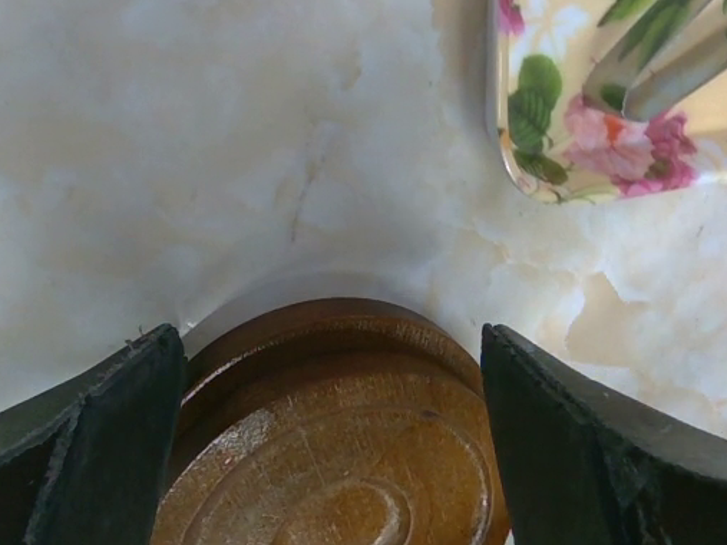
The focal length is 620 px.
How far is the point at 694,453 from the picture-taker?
0.077 metres

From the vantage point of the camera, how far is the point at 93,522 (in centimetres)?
9.4

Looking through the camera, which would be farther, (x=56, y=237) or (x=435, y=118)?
(x=435, y=118)

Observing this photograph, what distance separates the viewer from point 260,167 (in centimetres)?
14.3

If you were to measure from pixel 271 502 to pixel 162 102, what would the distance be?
0.098 metres

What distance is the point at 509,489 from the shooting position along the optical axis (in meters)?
0.129

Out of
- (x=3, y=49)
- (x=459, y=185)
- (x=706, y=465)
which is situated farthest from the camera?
(x=459, y=185)

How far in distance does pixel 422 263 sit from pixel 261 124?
5.8 centimetres

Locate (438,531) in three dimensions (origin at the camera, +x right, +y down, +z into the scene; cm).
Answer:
(2.1, 7.4, 17.9)

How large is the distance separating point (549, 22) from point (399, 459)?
0.118 meters

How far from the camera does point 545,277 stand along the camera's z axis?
188mm

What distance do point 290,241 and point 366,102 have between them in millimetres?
38

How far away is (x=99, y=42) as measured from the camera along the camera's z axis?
121 mm

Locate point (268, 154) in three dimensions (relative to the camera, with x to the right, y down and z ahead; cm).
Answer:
(-2.2, -2.8, 14.3)

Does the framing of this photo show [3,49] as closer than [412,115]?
Yes

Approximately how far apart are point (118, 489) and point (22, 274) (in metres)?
0.056

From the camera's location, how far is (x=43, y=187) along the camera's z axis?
0.127m

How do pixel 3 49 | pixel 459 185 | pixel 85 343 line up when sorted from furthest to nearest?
pixel 459 185 > pixel 85 343 > pixel 3 49

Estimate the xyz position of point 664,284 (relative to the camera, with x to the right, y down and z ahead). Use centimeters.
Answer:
(9.9, 0.4, 20.9)

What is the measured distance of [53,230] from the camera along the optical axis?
5.15 inches

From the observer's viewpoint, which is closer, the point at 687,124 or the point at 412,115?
the point at 412,115

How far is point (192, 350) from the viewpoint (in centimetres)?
15.4

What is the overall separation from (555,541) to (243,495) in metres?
0.076
